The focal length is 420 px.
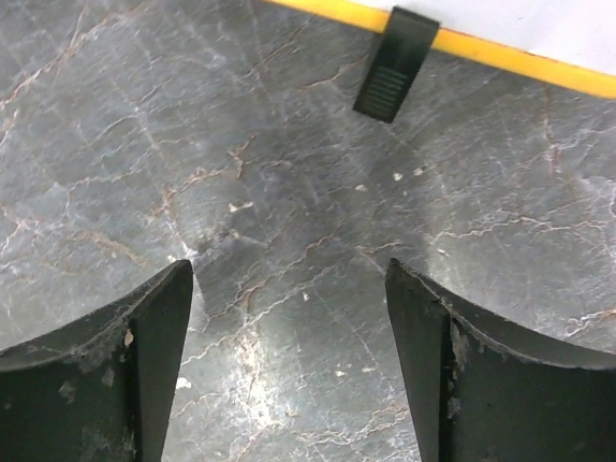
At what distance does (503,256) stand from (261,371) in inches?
3.93

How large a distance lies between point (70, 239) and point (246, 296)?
7.3 cm

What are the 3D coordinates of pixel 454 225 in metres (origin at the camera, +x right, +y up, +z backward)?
(0.052, 0.002, -0.150)

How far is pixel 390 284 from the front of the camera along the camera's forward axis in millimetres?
146

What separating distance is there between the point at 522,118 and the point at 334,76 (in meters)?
0.07

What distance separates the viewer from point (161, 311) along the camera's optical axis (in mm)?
122

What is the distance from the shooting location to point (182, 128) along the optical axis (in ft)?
0.50

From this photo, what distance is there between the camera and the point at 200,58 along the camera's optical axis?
0.482ft

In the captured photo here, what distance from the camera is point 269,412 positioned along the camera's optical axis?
0.17 metres

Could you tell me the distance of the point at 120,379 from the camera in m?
0.09

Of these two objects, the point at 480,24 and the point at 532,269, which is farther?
the point at 532,269

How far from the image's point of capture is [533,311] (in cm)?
15.3

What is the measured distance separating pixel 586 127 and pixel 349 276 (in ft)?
0.31

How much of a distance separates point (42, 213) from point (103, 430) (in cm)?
11.0

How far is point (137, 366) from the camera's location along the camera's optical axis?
0.328 ft

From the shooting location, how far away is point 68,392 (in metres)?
0.07

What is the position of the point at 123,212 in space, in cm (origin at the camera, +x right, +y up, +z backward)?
(-7.0, 0.7, -15.8)

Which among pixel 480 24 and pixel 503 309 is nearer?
pixel 480 24

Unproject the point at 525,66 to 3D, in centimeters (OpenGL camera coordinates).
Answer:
(5.8, 4.4, -11.2)

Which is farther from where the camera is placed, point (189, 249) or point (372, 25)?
point (189, 249)

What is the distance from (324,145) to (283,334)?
0.238 feet
